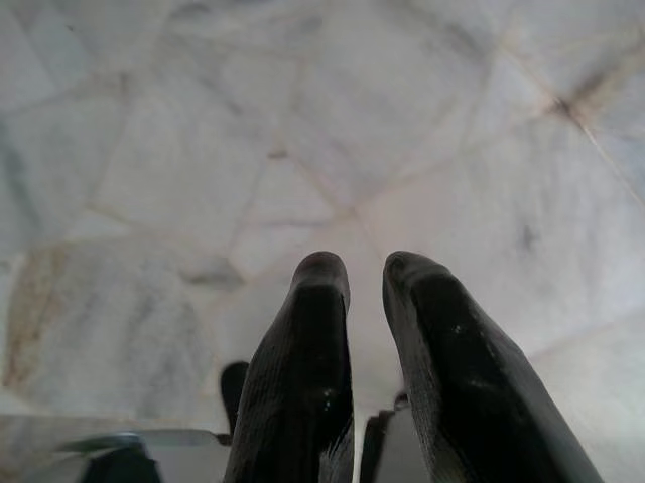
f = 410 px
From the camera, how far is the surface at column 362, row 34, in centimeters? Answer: Roughly 78cm.
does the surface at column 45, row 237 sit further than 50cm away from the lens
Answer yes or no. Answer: yes
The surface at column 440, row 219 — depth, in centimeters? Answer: Its depth is about 66cm.
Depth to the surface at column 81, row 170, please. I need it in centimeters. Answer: Depth: 85cm.
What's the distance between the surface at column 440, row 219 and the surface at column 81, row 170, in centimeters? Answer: Roughly 73cm.
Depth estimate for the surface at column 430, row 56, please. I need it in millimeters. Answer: The camera is 721mm from the surface at column 430, row 56.
